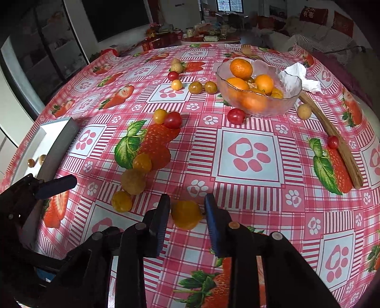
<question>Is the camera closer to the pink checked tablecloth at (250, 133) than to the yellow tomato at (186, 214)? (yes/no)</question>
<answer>No.</answer>
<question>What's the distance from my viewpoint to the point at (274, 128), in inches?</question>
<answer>Approximately 6.3 inches.</answer>
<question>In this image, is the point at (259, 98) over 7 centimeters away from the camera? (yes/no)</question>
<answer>Yes.</answer>
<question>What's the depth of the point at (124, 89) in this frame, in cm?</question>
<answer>About 27.9 centimeters from the camera.</answer>
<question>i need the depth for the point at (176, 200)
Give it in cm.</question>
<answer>It's about 13.3 centimeters away.</answer>
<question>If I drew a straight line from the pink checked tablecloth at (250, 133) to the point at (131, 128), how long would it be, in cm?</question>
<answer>The distance is about 16.1 centimeters.</answer>
